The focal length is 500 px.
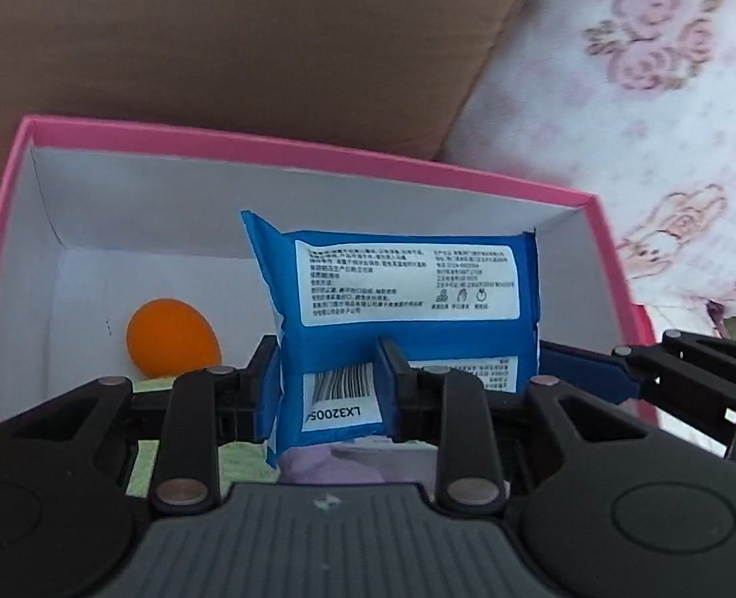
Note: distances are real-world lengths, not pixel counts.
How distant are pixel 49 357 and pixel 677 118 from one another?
36.7 cm

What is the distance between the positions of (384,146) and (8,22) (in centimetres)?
17.0

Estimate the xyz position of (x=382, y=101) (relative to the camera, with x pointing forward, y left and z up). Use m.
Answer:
(0.199, -0.007, 0.083)

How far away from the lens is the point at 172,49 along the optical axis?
0.146 metres

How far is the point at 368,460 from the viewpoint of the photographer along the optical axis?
0.244m

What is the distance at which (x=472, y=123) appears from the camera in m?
0.268

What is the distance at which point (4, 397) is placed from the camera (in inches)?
5.28

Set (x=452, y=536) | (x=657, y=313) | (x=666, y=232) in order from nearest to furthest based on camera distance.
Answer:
(x=452, y=536) → (x=666, y=232) → (x=657, y=313)

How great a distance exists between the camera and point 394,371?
122 mm

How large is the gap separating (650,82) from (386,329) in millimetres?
200

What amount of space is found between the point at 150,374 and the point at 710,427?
230 millimetres

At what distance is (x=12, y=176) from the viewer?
0.132 meters

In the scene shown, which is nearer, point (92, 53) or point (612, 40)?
point (92, 53)

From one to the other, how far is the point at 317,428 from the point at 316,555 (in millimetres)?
100

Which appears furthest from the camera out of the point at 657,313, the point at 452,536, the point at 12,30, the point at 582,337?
the point at 657,313

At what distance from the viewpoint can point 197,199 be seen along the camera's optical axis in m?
0.205

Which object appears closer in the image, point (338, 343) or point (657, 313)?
point (338, 343)

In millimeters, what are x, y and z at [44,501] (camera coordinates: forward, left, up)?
(53, 42, -29)

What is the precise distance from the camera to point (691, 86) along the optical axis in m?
0.217

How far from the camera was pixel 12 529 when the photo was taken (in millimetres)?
46

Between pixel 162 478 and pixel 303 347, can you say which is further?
pixel 303 347

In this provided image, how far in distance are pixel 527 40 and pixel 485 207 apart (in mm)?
93

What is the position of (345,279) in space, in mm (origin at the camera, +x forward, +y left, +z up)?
(158, 7, 6)
